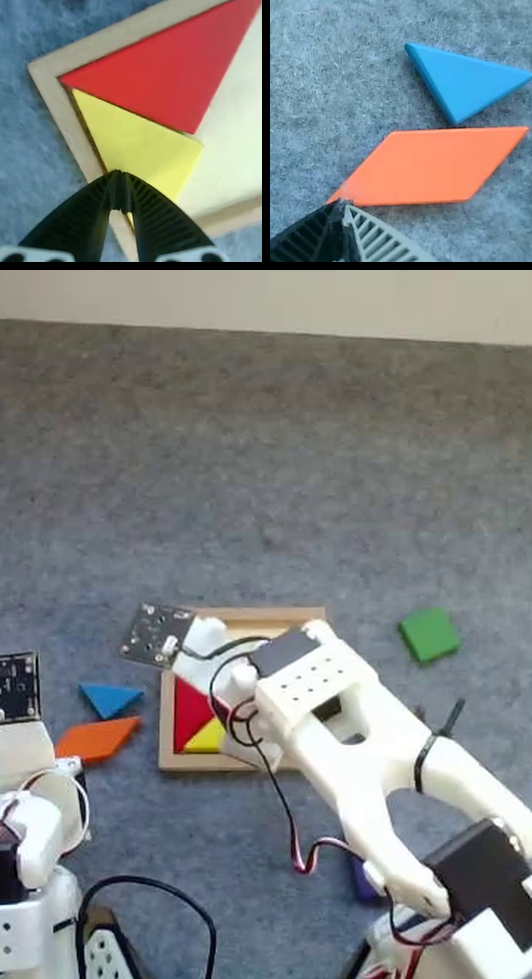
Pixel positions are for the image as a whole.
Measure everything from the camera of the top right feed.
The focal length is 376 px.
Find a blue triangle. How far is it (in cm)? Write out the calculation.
Pixel: (466, 80)
Opposite edges: (454, 124), (471, 57)
Span in the image = √((471 − 454)² + (124 − 57)²) = 69 px
Physical span ≈ 2.4 cm
Distance from the camera = focal length × physical span ÷ span in the image = 376 × 2.4 ÷ 69 = 13.1 cm
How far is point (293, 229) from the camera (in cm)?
10.9
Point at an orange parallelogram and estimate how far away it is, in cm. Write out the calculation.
Pixel: (433, 168)
Opposite edges: (426, 129), (429, 203)
Span in the image = √((429 − 426)² + (203 − 129)²) = 74 px
Physical span ≈ 2.5 cm
Distance from the camera = focal length × physical span ÷ span in the image = 376 × 2.5 ÷ 74 = 12.7 cm
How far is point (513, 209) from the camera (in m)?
0.135
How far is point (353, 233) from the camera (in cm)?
10.9
